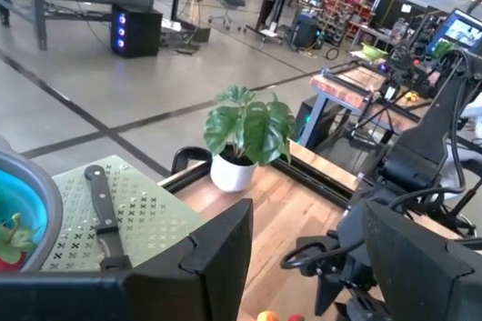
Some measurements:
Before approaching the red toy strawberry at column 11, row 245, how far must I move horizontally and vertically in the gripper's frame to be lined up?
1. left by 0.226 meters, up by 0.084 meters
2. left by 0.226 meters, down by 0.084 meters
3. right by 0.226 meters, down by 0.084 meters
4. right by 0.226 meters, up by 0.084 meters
2
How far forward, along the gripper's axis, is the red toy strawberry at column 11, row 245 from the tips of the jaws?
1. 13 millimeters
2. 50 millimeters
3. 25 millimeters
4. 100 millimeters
4
